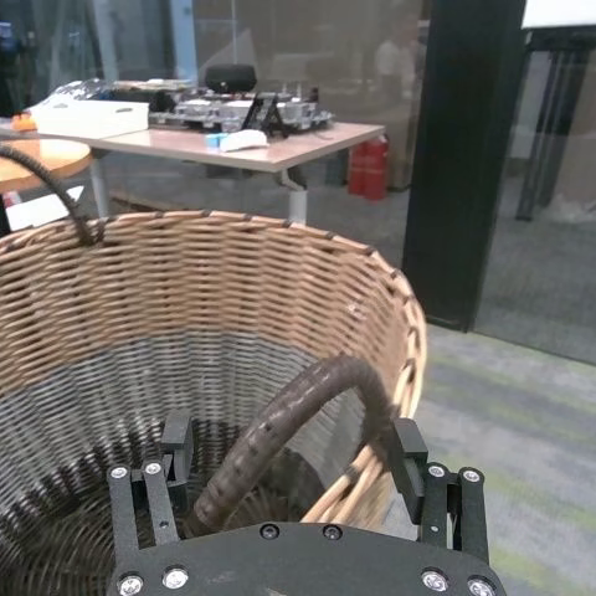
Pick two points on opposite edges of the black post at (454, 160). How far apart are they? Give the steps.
True size ≈ 28.1 cm
Opposite edges: (414, 156), (503, 166)
Size in pixels = sqrt((503 - 414)^2 + (166 - 156)^2) = 90 px
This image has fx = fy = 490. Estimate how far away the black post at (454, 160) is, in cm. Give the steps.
Depth = focal length * true size / size in pixels = 490 * 28.1 / 90 = 153.0 cm
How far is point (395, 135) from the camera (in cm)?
175.6
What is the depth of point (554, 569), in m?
1.027
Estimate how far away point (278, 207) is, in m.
2.180
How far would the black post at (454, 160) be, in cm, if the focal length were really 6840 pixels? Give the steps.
Depth = focal length * true size / size in pixels = 6840 * 28.1 / 90 = 2135.6 cm
